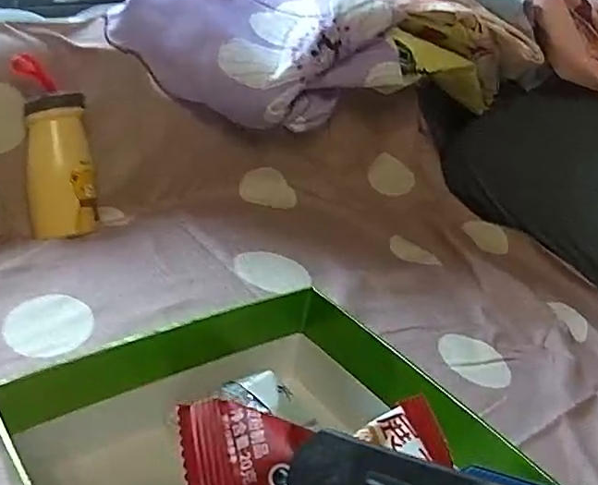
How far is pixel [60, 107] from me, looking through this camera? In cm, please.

49.6 cm

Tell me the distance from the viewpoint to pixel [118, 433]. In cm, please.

29.0 cm

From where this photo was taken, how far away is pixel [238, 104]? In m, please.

0.563 m

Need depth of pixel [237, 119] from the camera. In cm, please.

58.1 cm

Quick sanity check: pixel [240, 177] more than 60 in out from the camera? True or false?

false

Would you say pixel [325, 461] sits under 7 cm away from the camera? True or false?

false

